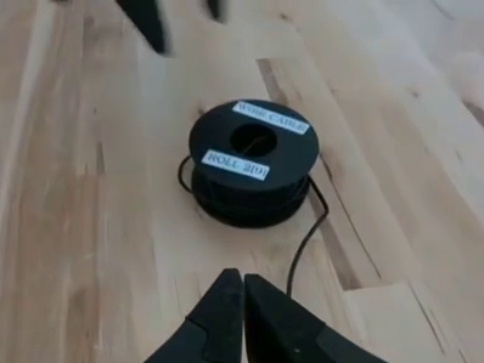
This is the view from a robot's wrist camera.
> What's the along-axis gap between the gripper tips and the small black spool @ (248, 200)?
about 0.089 m
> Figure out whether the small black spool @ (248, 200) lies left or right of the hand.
right
